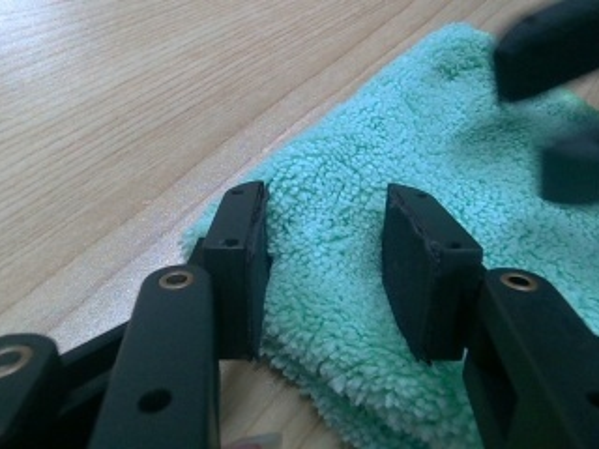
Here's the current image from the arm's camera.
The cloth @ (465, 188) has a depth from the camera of twelve centimetres.
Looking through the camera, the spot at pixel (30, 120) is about twelve centimetres away.
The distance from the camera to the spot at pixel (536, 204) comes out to twelve centimetres.
